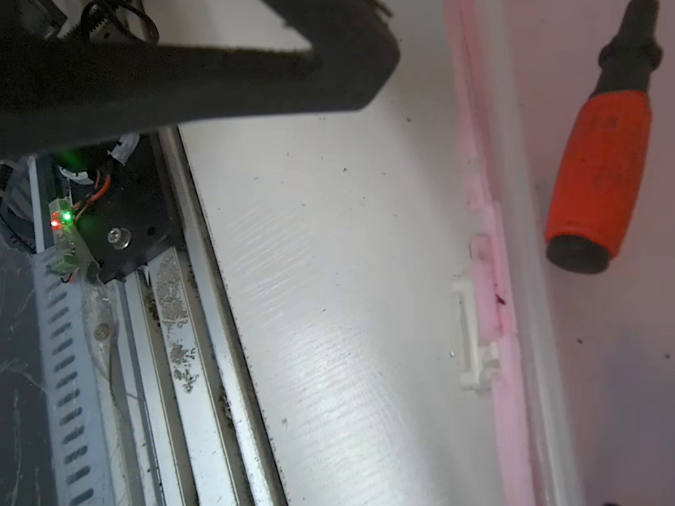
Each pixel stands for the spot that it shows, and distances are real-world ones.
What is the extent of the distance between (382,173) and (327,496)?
155mm

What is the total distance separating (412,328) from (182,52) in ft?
0.51

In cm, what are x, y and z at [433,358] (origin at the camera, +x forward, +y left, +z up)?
(20.0, -4.5, -4.6)

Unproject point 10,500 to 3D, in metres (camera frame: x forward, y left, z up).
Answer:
(0.251, 0.189, -0.135)

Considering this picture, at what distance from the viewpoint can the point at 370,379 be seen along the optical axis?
20.6 centimetres

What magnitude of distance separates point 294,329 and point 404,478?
86 millimetres

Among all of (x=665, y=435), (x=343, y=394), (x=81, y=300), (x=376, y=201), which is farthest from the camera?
(x=81, y=300)

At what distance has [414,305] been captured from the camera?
0.21 meters

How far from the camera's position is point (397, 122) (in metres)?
0.25

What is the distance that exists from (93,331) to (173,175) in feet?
0.34

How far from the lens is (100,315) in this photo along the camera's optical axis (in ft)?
0.89

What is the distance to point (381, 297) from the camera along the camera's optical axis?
0.718 ft

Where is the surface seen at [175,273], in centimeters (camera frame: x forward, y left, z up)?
(26.6, 9.6, -1.3)

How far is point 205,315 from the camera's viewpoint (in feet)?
0.82

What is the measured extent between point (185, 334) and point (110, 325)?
5.4 cm

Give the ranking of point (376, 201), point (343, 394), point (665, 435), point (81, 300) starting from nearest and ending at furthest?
point (665, 435) → point (343, 394) → point (376, 201) → point (81, 300)

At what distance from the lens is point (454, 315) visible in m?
0.20

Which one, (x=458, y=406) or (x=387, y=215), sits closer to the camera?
(x=458, y=406)

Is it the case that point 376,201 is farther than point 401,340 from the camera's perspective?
Yes

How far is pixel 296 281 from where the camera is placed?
0.24 m

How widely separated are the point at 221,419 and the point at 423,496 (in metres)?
0.11

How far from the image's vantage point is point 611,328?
18.0 cm
